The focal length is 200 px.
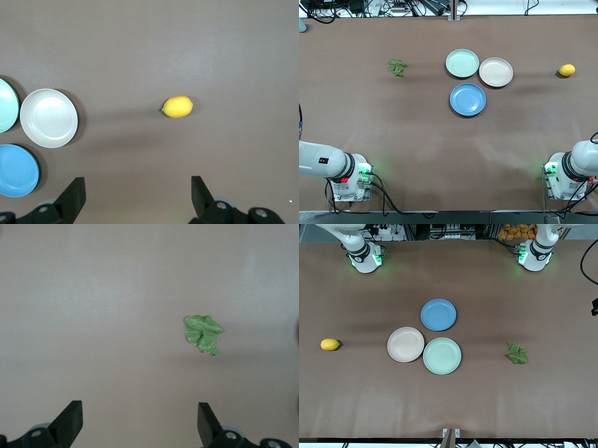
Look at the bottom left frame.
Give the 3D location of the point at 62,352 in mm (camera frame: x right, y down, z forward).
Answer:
(-275, 53, 624)

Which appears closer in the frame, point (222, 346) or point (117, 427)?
point (222, 346)

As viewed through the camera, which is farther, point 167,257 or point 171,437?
point 171,437

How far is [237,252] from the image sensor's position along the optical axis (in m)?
0.568

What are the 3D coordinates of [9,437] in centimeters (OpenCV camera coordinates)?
(-47.3, 34.3, 66.4)

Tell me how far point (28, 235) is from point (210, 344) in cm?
63.5

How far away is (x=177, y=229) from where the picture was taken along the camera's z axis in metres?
0.568

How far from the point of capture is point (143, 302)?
1.955 ft

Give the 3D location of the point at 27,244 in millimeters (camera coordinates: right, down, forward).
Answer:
(-365, -274, 591)

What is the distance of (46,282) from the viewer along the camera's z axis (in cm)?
60.2

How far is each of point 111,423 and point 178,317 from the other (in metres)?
0.407

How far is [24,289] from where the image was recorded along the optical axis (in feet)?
1.990

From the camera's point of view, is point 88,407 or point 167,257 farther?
point 88,407

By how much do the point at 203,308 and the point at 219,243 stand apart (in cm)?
19.5

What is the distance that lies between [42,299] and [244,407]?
72.1cm

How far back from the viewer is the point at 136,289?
1.945 ft

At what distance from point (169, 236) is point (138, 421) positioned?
584 millimetres

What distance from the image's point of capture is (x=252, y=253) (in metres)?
0.566

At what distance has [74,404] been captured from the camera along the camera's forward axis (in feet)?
0.472

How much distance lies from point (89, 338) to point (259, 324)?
52.6 cm

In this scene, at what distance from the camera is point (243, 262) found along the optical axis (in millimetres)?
570
